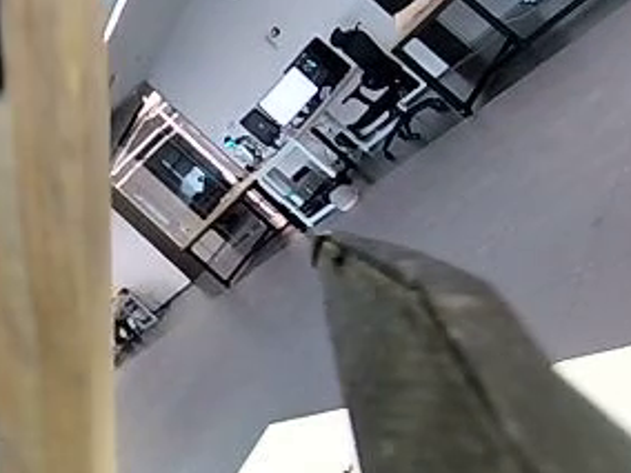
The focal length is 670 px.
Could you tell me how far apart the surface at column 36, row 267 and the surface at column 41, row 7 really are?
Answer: 3 centimetres
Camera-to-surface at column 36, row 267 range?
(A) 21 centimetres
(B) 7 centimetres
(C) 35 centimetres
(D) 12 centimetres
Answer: (B) 7 centimetres
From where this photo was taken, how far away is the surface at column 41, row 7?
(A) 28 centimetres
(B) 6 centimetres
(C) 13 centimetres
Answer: (B) 6 centimetres
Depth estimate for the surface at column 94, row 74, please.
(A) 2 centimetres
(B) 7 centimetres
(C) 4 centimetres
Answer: (B) 7 centimetres
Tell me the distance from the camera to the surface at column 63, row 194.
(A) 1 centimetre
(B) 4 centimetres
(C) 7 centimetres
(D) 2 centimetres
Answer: (C) 7 centimetres
